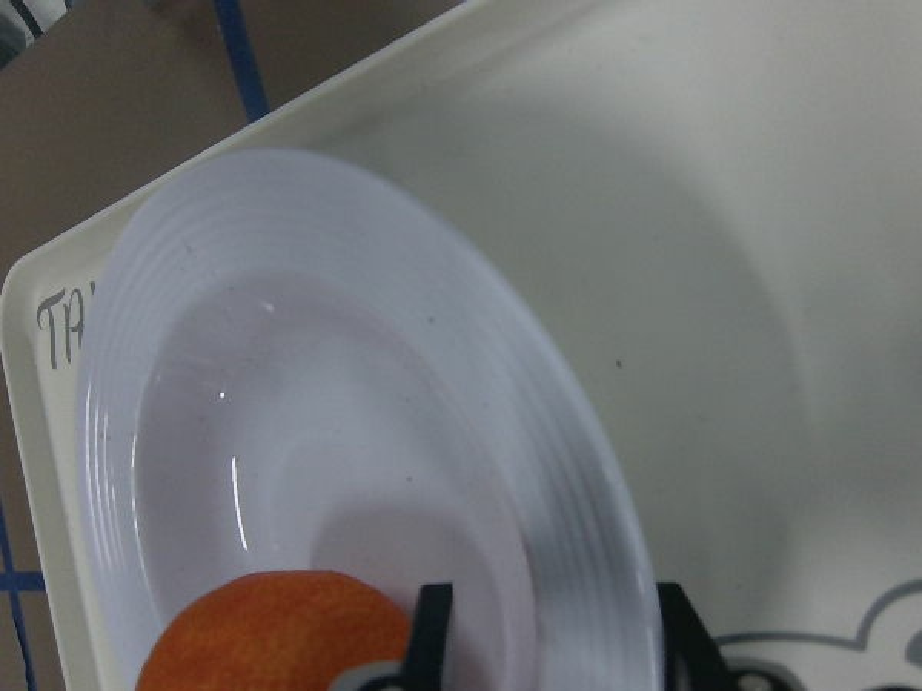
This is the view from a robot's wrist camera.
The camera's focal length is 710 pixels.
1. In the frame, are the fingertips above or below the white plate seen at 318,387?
below
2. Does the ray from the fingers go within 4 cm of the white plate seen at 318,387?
no
